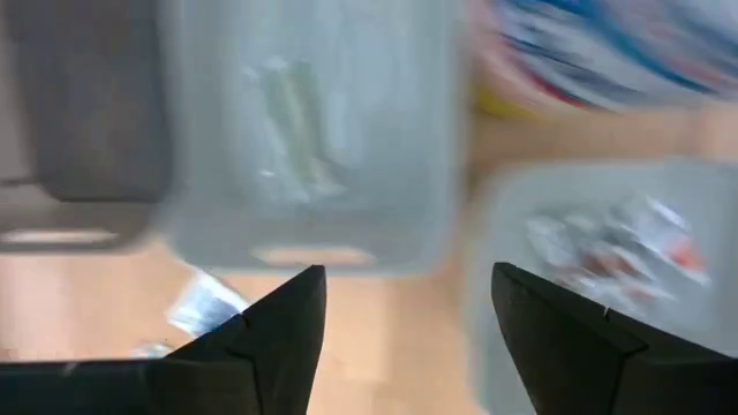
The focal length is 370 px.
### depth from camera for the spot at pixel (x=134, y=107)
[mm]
The spot at pixel (x=134, y=107) lies at roughly 238 millimeters from the camera.

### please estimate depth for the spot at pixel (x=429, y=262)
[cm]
The z-distance from the camera to the spot at pixel (x=429, y=262) is 17.7 centimeters.

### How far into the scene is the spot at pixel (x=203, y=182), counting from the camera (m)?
In camera coordinates, the spot at pixel (x=203, y=182) has a depth of 0.244 meters.

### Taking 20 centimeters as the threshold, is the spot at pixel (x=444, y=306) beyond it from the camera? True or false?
true

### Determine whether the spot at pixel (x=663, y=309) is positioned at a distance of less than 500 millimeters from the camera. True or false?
true

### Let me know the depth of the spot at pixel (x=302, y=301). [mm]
Relative to the camera, the spot at pixel (x=302, y=301) sits at a depth of 83 millimeters.

